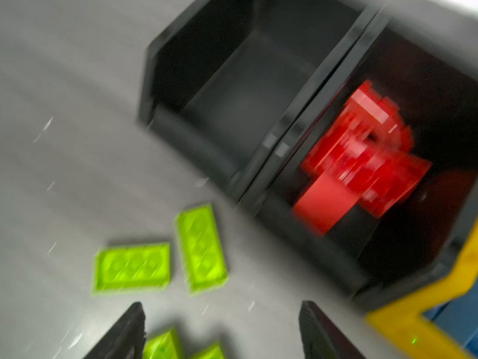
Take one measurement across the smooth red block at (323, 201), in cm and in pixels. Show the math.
Actual size ≈ 3.3 cm
Opposite edges: (308, 188), (341, 217)
Size in the image = sqrt((341 - 308)^2 + (217 - 188)^2) = 44 px
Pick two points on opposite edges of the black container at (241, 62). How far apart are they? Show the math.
Actual size ≈ 12.0 cm
Opposite edges: (181, 14), (305, 106)
Size in the image = sqrt((305 - 181)^2 + (106 - 14)^2) = 154 px
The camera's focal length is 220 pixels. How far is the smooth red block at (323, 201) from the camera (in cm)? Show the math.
Distance = focal length * actual size / size in the image = 220 * 3.3 / 44 = 16.5 cm
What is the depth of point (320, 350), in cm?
7.7
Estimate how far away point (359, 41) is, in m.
0.166
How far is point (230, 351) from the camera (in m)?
0.189
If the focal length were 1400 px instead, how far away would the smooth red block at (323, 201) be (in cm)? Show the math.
Distance = focal length * actual size / size in the image = 1400 * 3.3 / 44 = 105.0 cm
